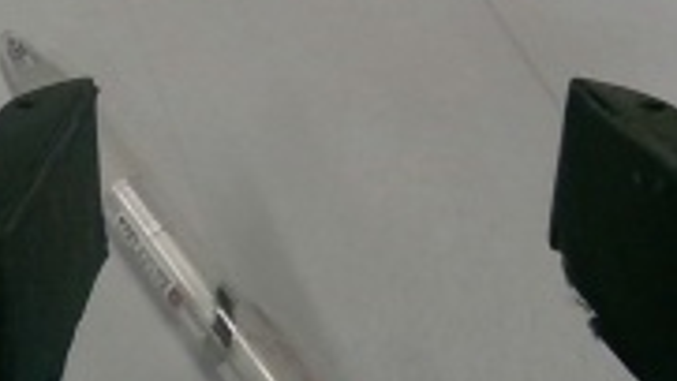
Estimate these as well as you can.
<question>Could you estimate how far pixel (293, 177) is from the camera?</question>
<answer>I'd estimate 19.0 cm.</answer>
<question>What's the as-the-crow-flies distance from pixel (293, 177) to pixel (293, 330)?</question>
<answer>My estimate is 3.6 cm.</answer>
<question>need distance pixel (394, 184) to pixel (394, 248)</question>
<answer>Just about 1.6 cm.</answer>
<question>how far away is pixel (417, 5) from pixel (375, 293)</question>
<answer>Approximately 8.2 cm.</answer>
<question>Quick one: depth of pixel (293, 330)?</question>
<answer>Approximately 17.3 cm.</answer>
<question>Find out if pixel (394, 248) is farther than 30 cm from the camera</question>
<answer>No</answer>
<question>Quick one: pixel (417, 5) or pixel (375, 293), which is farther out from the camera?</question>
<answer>Pixel (417, 5) lies farther out.</answer>
